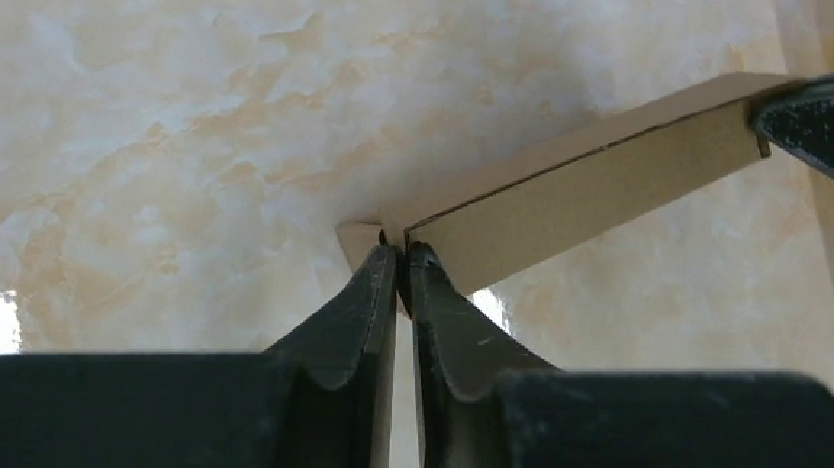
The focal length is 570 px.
Locate a flattened box with one point. If it isn't there, say skip.
Answer: (580, 202)
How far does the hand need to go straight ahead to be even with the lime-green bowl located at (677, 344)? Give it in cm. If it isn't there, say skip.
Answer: skip
